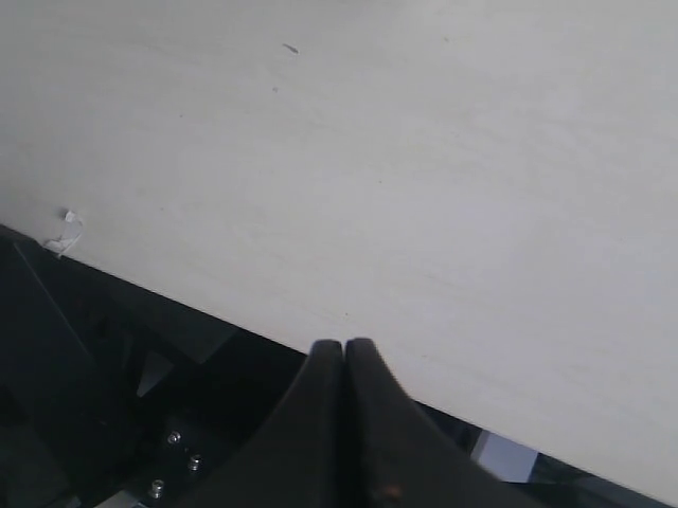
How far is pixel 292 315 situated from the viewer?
39.8 centimetres

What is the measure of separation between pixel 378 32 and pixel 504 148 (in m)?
0.124

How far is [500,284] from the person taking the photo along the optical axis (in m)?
0.346

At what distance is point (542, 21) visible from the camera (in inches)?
13.30

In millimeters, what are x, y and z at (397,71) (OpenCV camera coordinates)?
(43, -115, 371)

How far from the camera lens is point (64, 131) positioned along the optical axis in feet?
1.569

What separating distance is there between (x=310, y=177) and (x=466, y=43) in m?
0.143

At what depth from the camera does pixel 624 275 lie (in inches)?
12.62

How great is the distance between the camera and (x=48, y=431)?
1.660 ft

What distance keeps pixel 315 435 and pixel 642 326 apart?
0.305 meters

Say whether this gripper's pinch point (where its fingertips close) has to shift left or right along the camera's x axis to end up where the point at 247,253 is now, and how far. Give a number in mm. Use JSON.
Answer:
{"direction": "left", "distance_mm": 73}

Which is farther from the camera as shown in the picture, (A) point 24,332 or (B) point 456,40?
(A) point 24,332

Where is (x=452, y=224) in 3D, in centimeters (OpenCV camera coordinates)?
(7.9, -0.6, 35.7)

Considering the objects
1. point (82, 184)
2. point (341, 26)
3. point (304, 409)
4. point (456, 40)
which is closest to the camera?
point (304, 409)

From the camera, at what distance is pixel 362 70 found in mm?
380

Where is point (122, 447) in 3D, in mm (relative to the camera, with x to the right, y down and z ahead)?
(-203, 201, 497)

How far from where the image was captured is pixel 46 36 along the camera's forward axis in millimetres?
488

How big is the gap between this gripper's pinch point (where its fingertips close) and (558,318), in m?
0.255

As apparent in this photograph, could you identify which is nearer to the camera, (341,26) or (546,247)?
(546,247)

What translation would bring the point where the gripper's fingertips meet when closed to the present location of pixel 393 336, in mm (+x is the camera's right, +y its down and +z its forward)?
(38, 39, 250)

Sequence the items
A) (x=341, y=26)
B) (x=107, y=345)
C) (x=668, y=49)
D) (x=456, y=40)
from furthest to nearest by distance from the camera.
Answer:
1. (x=107, y=345)
2. (x=341, y=26)
3. (x=456, y=40)
4. (x=668, y=49)

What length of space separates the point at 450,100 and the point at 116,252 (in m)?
0.307

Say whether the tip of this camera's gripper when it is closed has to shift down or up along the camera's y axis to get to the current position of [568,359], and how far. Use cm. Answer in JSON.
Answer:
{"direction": "down", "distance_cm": 4.5}

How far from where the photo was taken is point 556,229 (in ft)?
1.095

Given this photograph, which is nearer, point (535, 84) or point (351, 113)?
point (535, 84)

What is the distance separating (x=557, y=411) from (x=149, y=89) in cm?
39.7

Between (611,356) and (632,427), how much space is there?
4.4cm
